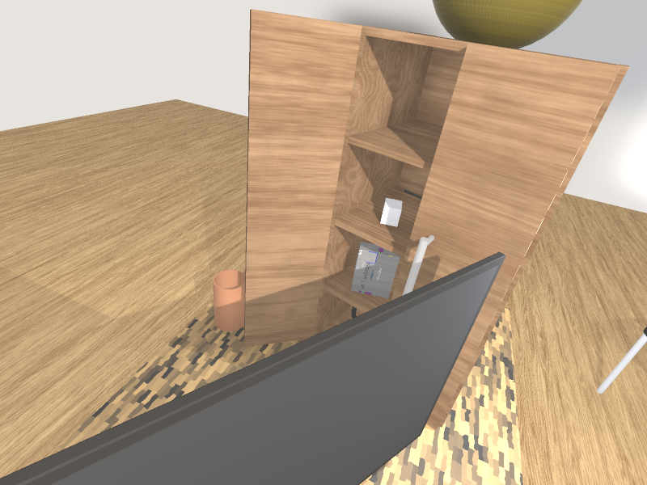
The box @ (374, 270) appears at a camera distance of 64.3 centimeters.
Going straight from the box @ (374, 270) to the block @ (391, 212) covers 11.0 centimeters.
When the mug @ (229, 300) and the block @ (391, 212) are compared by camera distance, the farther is the mug.
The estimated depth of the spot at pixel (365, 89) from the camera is 51.8 centimeters.
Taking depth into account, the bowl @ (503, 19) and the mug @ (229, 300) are 61.0 centimeters apart.
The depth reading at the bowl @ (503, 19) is 41.7 centimeters.
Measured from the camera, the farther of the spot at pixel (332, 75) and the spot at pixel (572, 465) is the spot at pixel (572, 465).
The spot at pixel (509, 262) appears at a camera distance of 44.2 centimeters.
